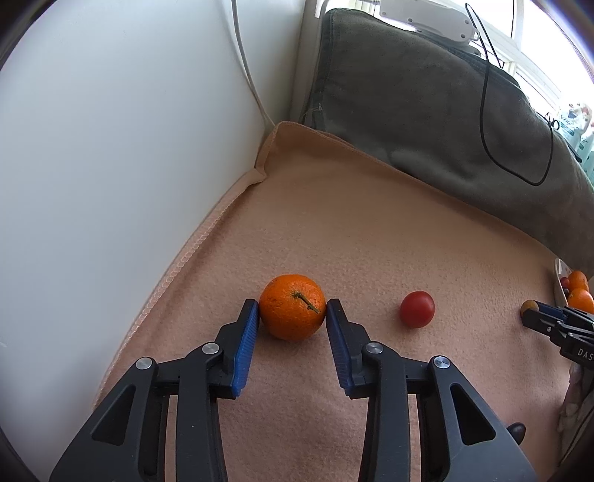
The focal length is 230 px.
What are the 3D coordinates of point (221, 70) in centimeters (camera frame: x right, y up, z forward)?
(-4.3, 10.6, 10.2)

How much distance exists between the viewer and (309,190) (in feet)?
0.694

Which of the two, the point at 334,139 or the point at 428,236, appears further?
the point at 334,139

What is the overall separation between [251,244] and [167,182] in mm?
76

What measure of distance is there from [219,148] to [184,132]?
0.045 meters

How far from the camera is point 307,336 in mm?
112

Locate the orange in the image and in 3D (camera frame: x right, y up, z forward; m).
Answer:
(292, 307), at (0.000, -0.029, 0.106)

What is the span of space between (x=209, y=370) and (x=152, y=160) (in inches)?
3.66

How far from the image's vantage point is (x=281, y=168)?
22.4 centimetres

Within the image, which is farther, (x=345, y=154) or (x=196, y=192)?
(x=345, y=154)

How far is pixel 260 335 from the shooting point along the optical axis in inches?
4.70

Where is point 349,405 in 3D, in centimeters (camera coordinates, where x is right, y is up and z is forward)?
(3.0, -8.4, 9.6)

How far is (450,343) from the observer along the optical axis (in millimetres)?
124

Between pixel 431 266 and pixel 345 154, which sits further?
pixel 345 154

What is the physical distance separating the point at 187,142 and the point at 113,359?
12.7 centimetres

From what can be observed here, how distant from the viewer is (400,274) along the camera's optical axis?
0.161 meters

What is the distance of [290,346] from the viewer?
0.386 feet

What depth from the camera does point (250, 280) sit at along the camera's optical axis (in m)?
0.142
